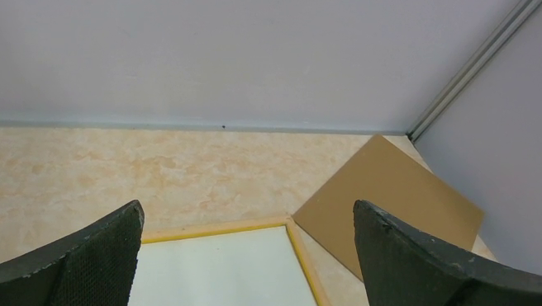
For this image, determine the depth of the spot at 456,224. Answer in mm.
The depth is 786 mm.

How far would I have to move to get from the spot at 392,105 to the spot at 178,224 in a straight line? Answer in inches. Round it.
That's roughly 24 in.

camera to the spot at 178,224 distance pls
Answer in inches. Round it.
Depth: 22 in.

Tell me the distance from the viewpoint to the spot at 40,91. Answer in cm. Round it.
Maybe 56 cm.

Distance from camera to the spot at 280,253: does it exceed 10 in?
yep

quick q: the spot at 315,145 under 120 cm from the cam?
yep

